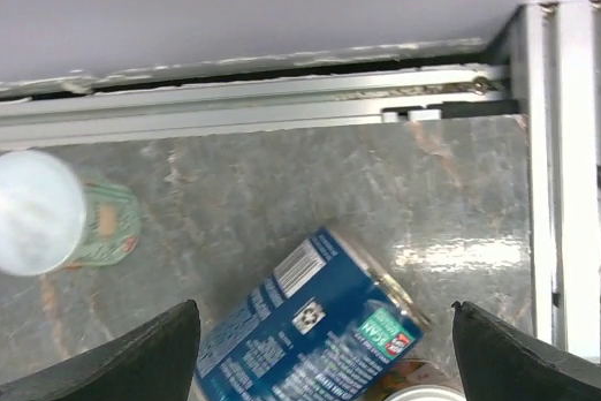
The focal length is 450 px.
If this photo were rotated 90 degrees clockwise, would the white-lidded can at x=39, y=217 end up above or below the blue can at x=328, y=323? Above
If a crop mistakenly cut the white-lidded can at x=39, y=217 out of the photo, which half was kept, left or right? Right
